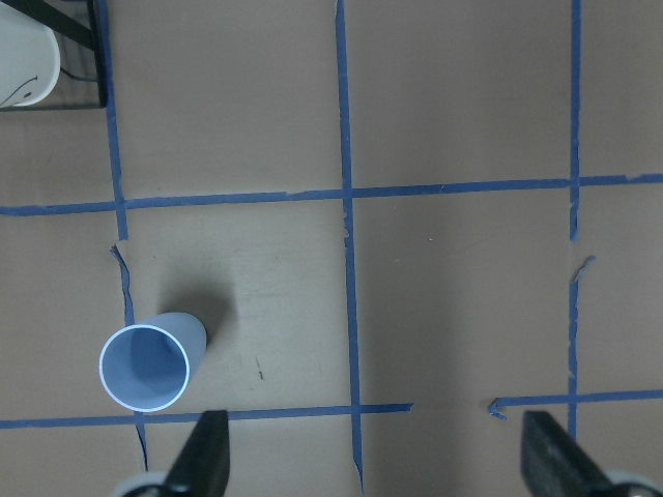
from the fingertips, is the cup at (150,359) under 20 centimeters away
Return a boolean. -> false
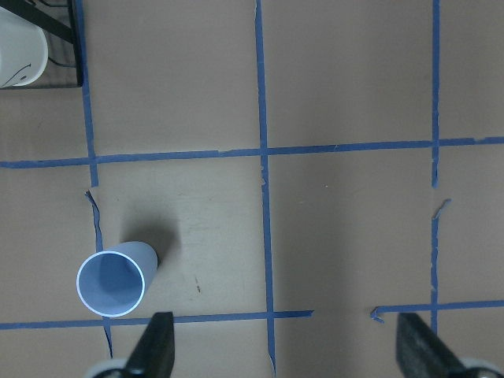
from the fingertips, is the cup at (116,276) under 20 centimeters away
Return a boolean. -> false
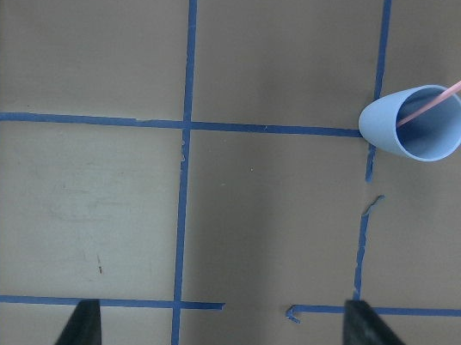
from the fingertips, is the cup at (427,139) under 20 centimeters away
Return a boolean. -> false
